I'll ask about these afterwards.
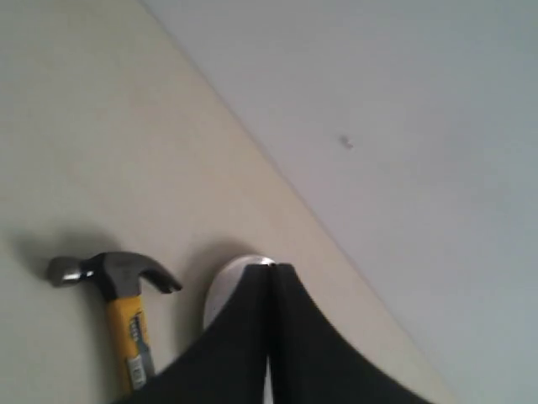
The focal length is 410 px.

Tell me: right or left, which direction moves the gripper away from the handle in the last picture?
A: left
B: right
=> B
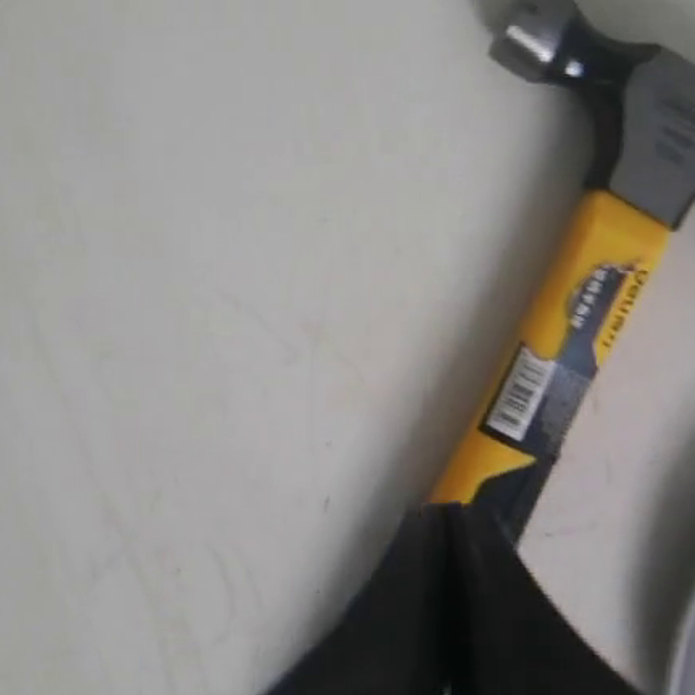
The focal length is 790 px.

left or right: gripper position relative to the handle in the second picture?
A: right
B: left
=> B
